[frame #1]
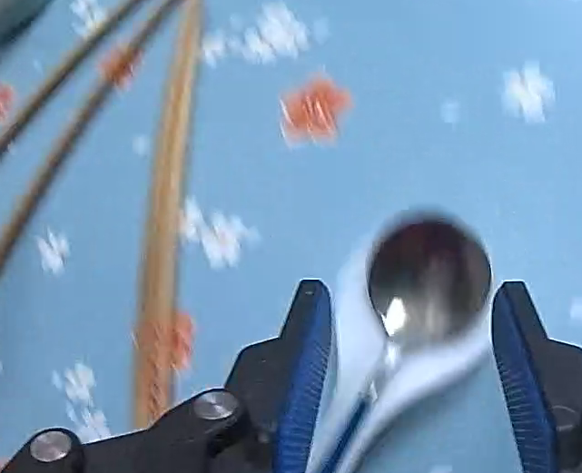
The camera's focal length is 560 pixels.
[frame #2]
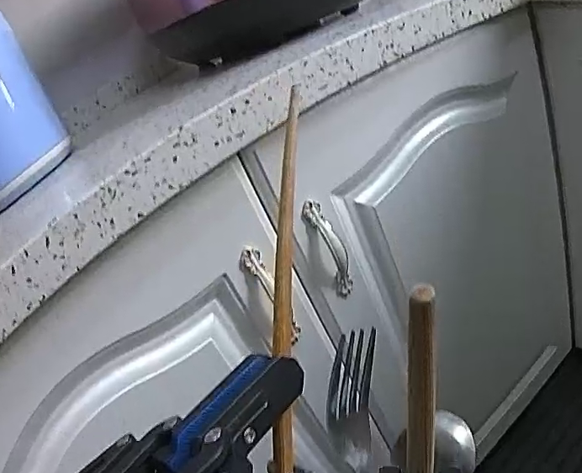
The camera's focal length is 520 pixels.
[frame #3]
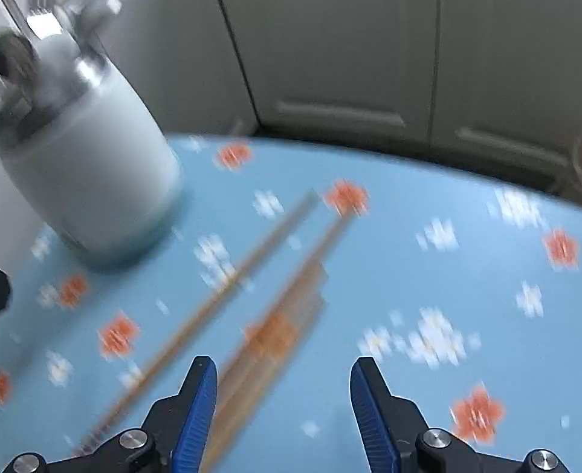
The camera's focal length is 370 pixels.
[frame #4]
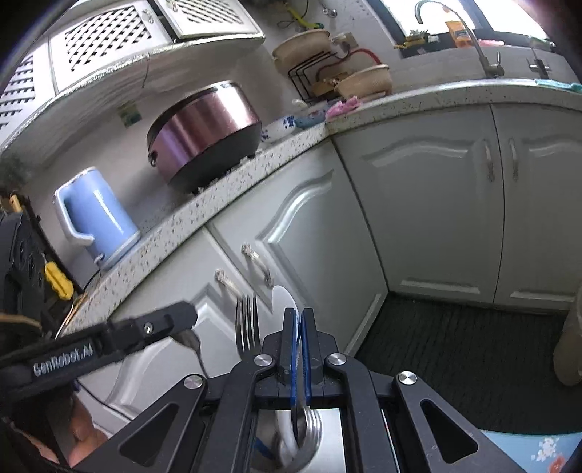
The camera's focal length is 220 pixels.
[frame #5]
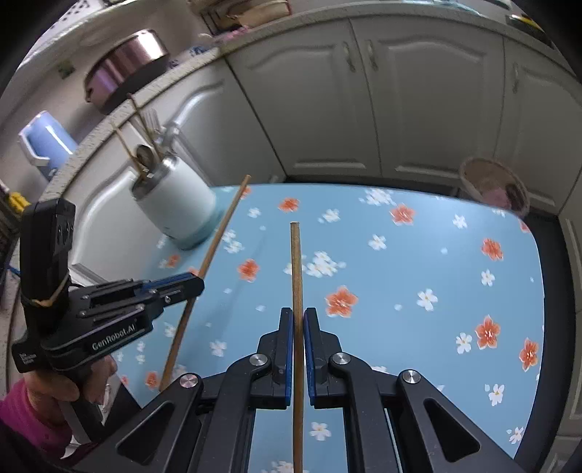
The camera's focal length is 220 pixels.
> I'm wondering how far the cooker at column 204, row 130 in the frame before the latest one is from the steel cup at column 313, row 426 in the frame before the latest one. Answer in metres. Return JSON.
{"result_m": 0.511}
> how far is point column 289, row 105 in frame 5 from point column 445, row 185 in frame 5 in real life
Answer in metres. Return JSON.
{"result_m": 0.679}
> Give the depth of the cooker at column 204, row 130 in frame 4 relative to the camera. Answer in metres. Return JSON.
{"result_m": 0.391}
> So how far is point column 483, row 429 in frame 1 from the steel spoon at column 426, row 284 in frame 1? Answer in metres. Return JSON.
{"result_m": 0.053}
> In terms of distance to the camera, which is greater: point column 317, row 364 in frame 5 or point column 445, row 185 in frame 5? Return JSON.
{"result": "point column 445, row 185 in frame 5"}
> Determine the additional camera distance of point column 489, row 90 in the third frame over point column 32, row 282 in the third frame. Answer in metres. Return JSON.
{"result_m": 0.414}
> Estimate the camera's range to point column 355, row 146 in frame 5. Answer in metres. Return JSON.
{"result_m": 0.769}
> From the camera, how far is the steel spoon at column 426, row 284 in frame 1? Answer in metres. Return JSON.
{"result_m": 0.161}
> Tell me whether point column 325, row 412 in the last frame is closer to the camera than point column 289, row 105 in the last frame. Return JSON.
{"result": true}
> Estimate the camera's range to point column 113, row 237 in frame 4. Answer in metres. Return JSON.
{"result_m": 0.392}
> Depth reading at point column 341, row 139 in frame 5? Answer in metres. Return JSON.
{"result_m": 0.760}
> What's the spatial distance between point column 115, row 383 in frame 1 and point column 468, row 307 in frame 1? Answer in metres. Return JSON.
{"result_m": 0.146}
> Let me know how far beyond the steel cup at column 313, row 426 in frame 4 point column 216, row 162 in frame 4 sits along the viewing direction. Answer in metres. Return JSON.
{"result_m": 0.327}
